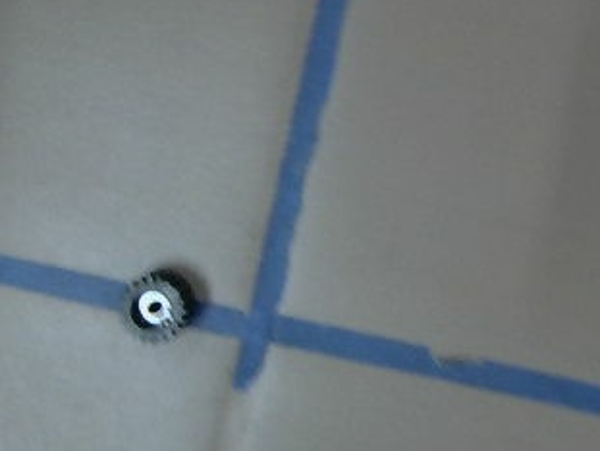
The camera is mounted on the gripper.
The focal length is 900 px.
Operator: How far does the surface at [18, 318] sit from the surface at [423, 162]? A rough figure will do.
Robot: 141 mm
Operator: How far does the surface at [415, 191] sit from the surface at [589, 112]? A rough figure will do.
Robot: 59 mm
Operator: How far does the surface at [487, 209] sit from the surface at [558, 26]? A rough figure will do.
Robot: 61 mm
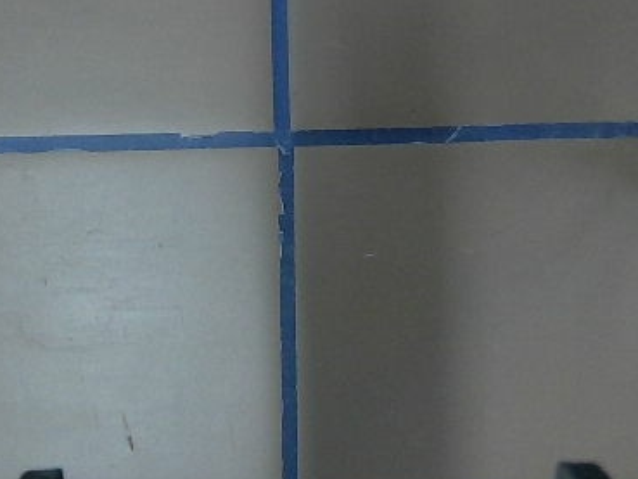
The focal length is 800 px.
Operator: How far does the surface at [635, 469] sit from the surface at [507, 237]? A rough figure will do.
Robot: 179 mm
Operator: How far does the surface at [280, 365] sit from the surface at [369, 82]? A rough figure will do.
Robot: 187 mm
Operator: How far does the surface at [31, 68] sit from the surface at [191, 398]? A rough figure will do.
Robot: 230 mm
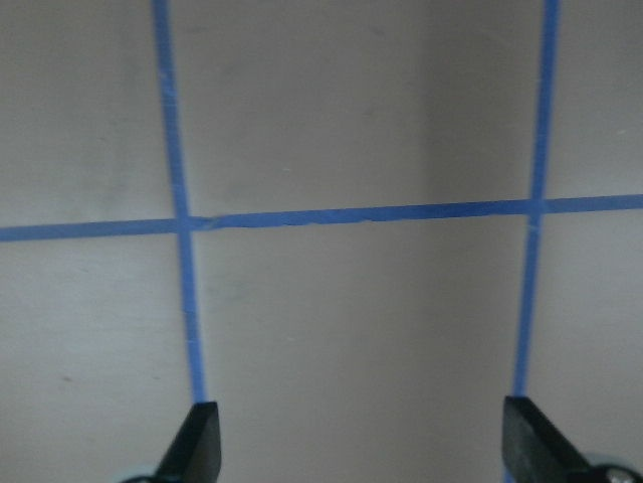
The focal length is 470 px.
Operator: How far does the surface at [261, 287] sit from the surface at [320, 75]? A rough figure will do.
Robot: 147 mm
Operator: How far does the surface at [40, 177] sit from the surface at [470, 159]? A rough figure will do.
Robot: 283 mm
Operator: How far does the surface at [604, 429] sit from the surface at [506, 397]? A rough figure will do.
Robot: 92 mm
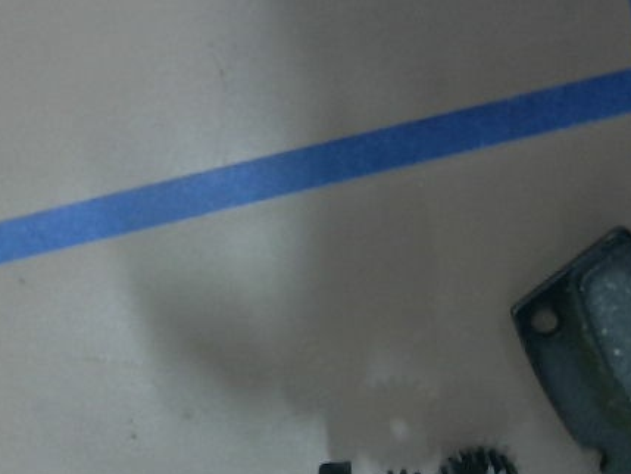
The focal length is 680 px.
Operator: How far does the surface at [93, 30] sit from the surface at [86, 231]? A rough figure will do.
Robot: 47 mm
Operator: How far does the surface at [319, 376] sit from the surface at [180, 373]? A rough figure will do.
Robot: 35 mm
Operator: How far does the surface at [512, 55] sit from the surface at [308, 0]? A rough figure will do.
Robot: 49 mm
